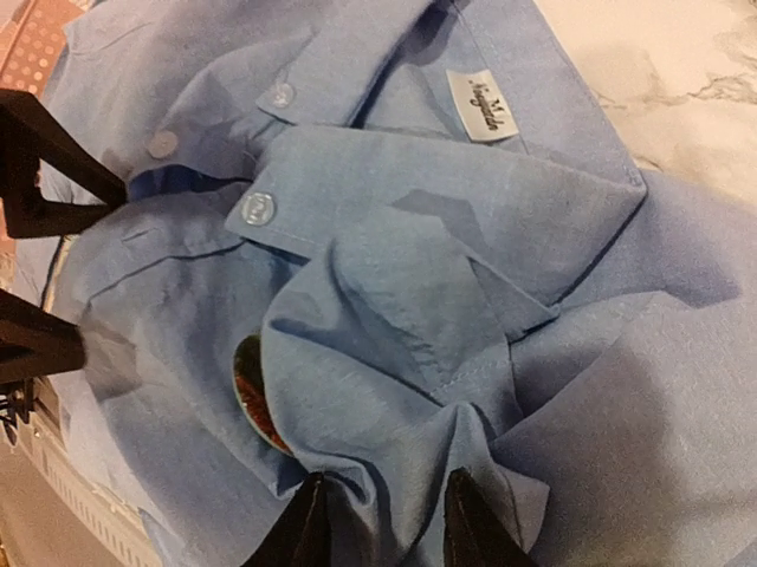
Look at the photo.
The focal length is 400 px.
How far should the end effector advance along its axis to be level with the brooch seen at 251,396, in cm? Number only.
1.5
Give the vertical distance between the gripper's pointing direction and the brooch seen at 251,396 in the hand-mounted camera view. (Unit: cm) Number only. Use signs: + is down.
-1.9
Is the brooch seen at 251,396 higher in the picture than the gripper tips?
yes
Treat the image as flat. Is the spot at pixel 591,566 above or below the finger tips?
below
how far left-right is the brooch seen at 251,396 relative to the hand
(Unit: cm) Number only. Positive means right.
-3.5
